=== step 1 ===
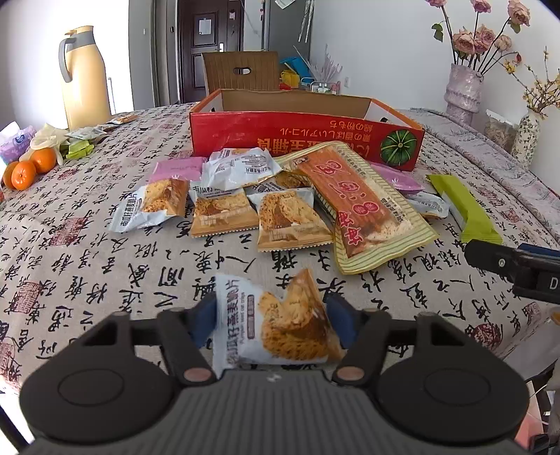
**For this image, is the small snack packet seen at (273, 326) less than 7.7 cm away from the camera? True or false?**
false

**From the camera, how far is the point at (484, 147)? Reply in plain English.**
About 51.3 cm from the camera.

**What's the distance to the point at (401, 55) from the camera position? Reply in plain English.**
About 102.5 cm.

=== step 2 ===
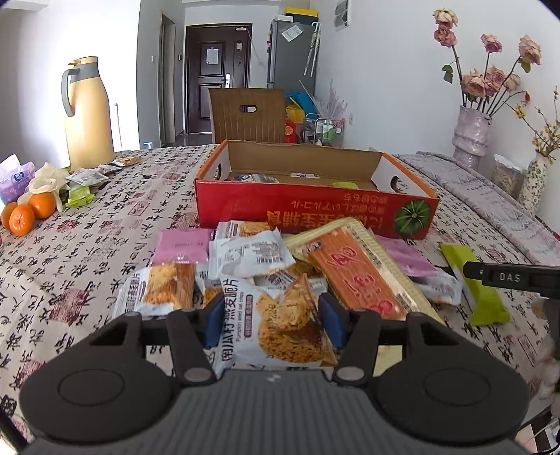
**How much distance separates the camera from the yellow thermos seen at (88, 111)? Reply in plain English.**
Depth: 47.3 cm.

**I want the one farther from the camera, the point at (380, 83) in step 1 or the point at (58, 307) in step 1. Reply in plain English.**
It's the point at (380, 83) in step 1.

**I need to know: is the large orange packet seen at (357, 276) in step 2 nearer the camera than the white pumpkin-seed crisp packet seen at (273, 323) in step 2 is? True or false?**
false

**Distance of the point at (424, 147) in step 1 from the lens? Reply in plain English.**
Its depth is about 46.2 cm.

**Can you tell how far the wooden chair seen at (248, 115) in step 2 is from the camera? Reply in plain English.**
Approximately 116.5 cm.

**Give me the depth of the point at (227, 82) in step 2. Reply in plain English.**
Roughly 398.4 cm.

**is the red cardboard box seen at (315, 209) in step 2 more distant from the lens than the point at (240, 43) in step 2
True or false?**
false

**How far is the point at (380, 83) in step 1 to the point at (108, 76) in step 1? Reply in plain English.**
Roughly 252.0 cm in a straight line.

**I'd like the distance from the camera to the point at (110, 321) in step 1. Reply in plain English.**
7.8 cm from the camera.

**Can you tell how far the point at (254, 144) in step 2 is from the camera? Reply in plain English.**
The point at (254, 144) in step 2 sits about 48.3 cm away.

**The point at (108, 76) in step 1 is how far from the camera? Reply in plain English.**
191.8 cm, roughly.

